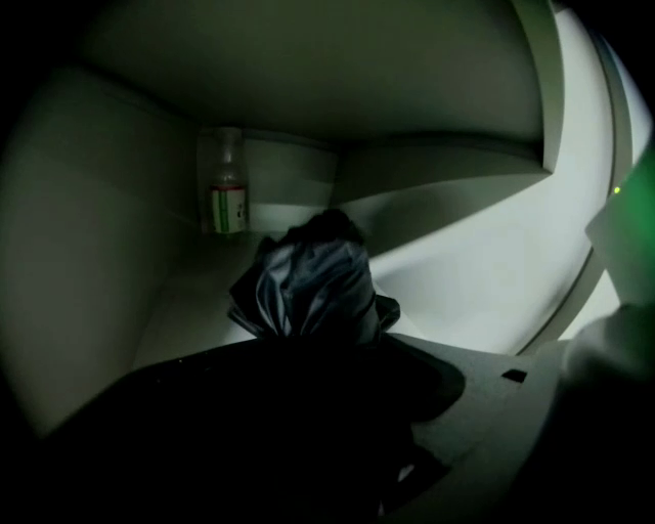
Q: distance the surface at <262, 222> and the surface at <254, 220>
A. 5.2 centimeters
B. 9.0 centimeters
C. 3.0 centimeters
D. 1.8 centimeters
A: D. 1.8 centimeters
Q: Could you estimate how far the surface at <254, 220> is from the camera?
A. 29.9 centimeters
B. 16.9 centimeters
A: A. 29.9 centimeters
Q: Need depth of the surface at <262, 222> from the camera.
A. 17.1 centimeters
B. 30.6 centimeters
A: B. 30.6 centimeters
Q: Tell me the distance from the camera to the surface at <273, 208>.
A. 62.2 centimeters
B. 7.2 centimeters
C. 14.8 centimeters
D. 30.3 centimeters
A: D. 30.3 centimeters
